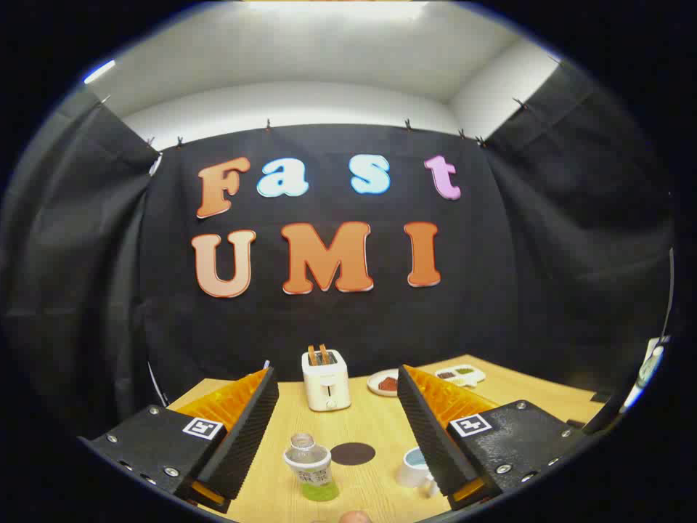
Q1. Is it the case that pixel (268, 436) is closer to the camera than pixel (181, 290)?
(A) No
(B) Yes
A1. B

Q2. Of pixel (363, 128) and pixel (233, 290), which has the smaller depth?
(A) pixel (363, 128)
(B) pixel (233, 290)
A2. B

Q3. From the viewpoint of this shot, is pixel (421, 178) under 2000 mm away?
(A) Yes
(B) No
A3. A

